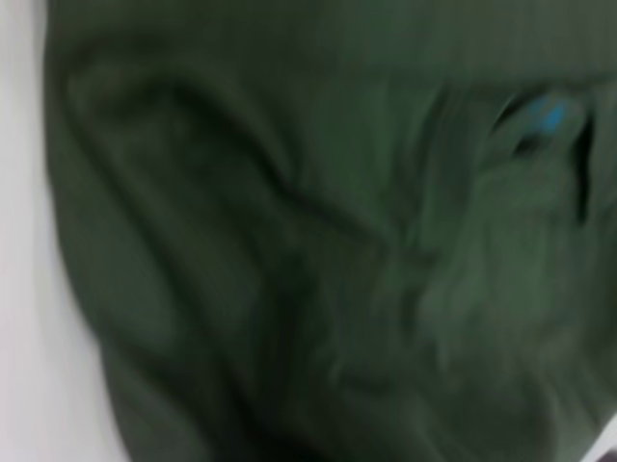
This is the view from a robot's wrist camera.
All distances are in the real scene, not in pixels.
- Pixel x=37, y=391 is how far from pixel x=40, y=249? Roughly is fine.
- ~46 mm.
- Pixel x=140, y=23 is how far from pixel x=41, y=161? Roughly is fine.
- ~59 mm.
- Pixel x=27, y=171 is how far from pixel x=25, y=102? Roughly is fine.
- ~21 mm.
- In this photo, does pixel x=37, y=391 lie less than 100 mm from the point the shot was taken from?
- No.
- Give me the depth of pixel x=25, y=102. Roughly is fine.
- ~184 mm.
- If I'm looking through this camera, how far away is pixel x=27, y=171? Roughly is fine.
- ~186 mm.
